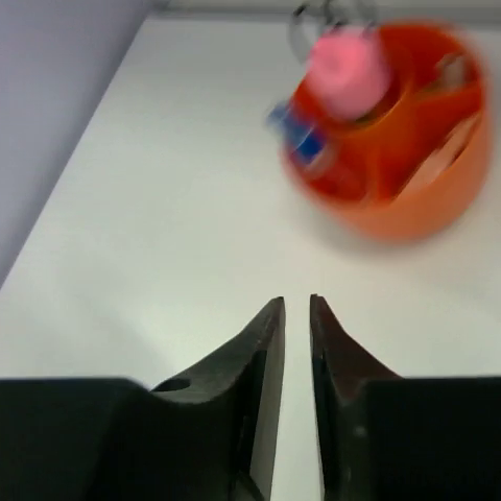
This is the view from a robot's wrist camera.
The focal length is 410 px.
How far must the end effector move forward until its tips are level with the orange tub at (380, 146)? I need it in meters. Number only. 0.153
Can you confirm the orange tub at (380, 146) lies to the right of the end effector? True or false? True.
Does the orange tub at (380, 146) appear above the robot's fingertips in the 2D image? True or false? True.
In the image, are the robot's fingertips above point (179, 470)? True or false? True.
